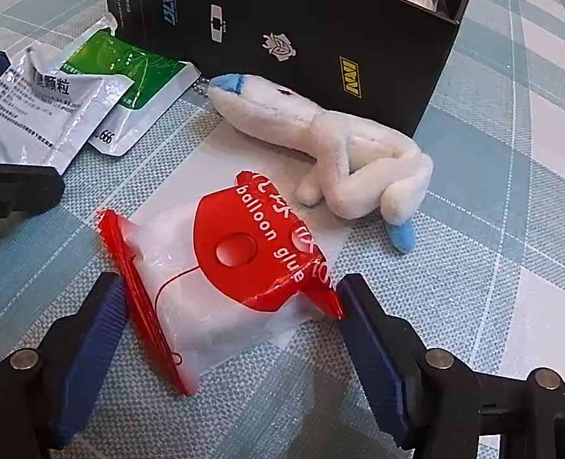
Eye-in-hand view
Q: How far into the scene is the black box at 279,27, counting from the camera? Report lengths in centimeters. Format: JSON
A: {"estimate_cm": 14.2}
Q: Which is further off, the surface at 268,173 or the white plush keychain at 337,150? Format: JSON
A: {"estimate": "surface at 268,173"}
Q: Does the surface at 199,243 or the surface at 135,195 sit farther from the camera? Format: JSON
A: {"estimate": "surface at 135,195"}
